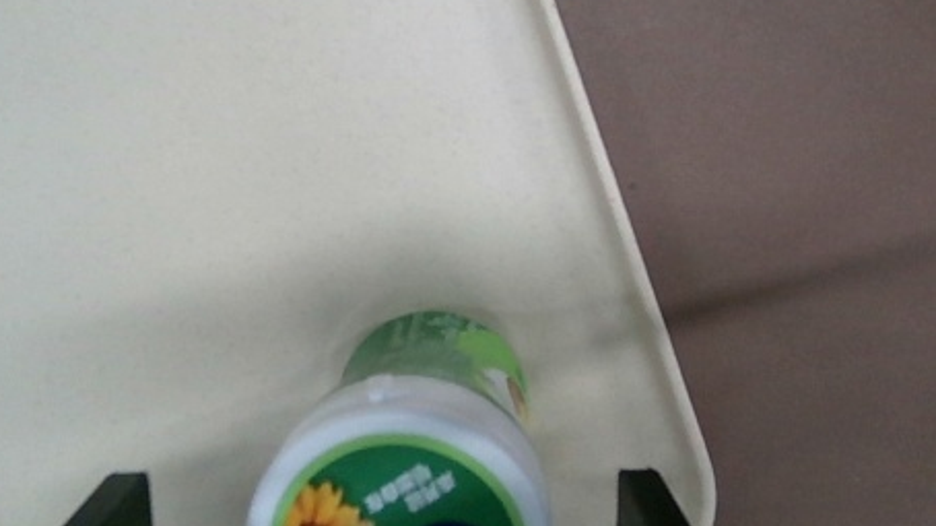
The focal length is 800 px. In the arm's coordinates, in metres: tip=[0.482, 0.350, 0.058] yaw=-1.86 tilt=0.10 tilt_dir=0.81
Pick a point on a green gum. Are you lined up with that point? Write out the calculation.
Green gum: at (403, 522)
Where the gripper would land: (392, 478)
Error right in the picture ≈ 0.004 m
Error up in the picture ≈ -0.002 m
Picture right, in the arm's axes = (cos(yaw), sin(yaw)) = (cos(-1.86), sin(-1.86)) = (-0.285, -0.958)
Picture up, in the arm's axes = (-sin(yaw), cos(yaw)) = (0.958, -0.285)
Move = error right * picture right + error up * picture up = 0.004 * (-0.285, -0.958) + (-0.002) * (0.958, -0.285) = (-0.003, -0.003) m
New position = tip + move = (0.482, 0.350) + (-0.003, -0.003) = (0.479, 0.347) m
Distance to move = sqrt((-0.003)^2 + (-0.003)^2) = 0.004 m
Lined up (within 0.02 m)? 0.004 < 0.02, so yes
